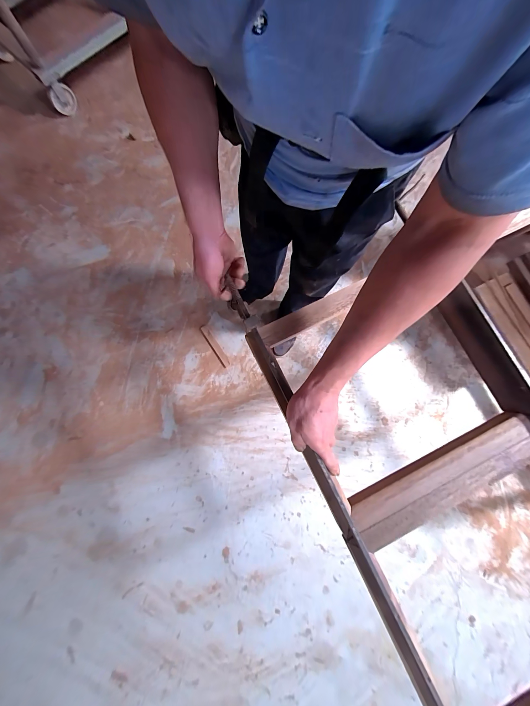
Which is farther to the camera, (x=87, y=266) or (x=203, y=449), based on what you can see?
(x=87, y=266)

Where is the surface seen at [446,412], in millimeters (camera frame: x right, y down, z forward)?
(830, 271, 1143)

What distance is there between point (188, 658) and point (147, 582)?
0.301 m

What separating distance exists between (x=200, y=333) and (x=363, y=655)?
4.683 feet

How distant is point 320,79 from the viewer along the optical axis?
17.5 centimetres

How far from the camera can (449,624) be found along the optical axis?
0.980 meters

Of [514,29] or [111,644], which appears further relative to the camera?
[111,644]

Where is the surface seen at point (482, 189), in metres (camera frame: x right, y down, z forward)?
(0.166, -0.125, 0.190)

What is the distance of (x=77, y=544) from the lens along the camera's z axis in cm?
98.3

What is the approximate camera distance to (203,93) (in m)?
0.327

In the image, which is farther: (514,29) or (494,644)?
(494,644)

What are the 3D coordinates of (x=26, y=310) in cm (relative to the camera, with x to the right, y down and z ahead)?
(-112.8, -20.1, 118.0)

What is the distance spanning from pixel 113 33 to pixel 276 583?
10.111ft

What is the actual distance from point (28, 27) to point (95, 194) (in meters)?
0.991

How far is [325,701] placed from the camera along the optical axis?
93.1cm

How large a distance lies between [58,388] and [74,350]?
0.587 ft

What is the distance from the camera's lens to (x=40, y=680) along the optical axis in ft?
2.810

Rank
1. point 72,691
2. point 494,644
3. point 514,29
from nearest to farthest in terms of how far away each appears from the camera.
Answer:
point 514,29
point 72,691
point 494,644

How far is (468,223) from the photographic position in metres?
0.222

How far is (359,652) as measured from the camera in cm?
94.5

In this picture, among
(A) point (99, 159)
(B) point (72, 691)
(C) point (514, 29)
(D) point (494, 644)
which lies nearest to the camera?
(C) point (514, 29)

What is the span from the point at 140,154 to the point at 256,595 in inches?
85.51

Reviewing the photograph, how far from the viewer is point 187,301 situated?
122.9 cm
